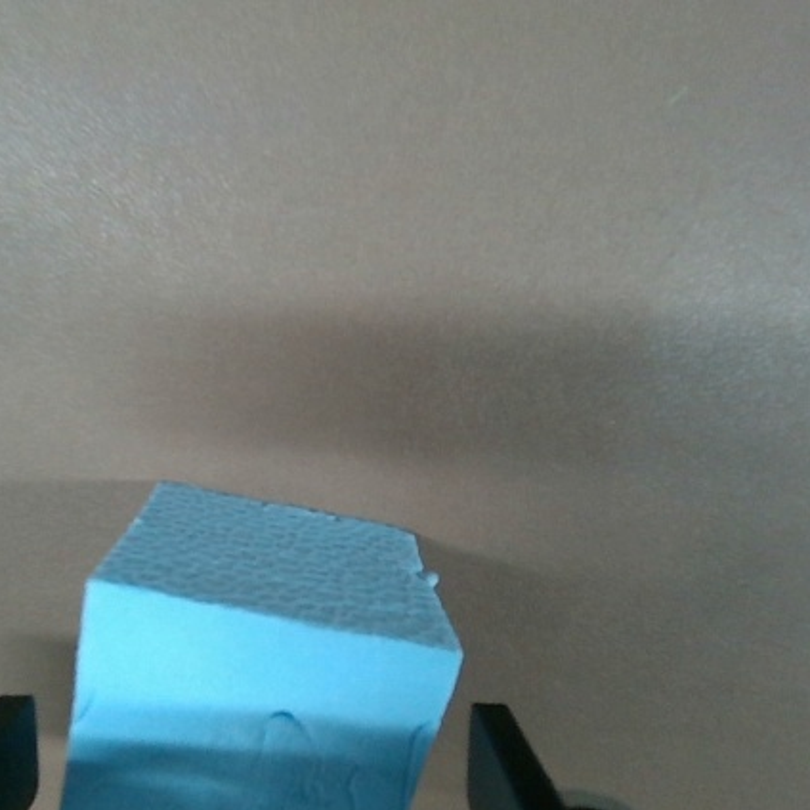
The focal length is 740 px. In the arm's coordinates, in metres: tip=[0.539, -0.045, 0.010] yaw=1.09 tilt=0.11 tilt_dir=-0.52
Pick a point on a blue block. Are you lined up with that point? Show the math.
Blue block: pixel (256, 726)
Where the gripper would land: (253, 746)
Error right in the image ≈ 0.004 m
Error up in the image ≈ 0.029 m
Image right, in the arm's axes = (cos(yaw), sin(yaw)) = (cos(1.09), sin(1.09)) = (0.462, 0.887)
Image up, in the arm's axes = (-sin(yaw), cos(yaw)) = (-0.887, 0.462)
Move = error right × image right + error up × image up = 0.004 × (0.462, 0.887) + 0.029 × (-0.887, 0.462) = (-0.024, 0.017) m
Target = tip + move = (0.539, -0.045) + (-0.024, 0.017) = (0.515, -0.028) m
Length of the move = √((-0.024)² + 0.017²) = 0.029 m
Lined up (within 0.02 m)? 0.029 ≥ 0.02, so no
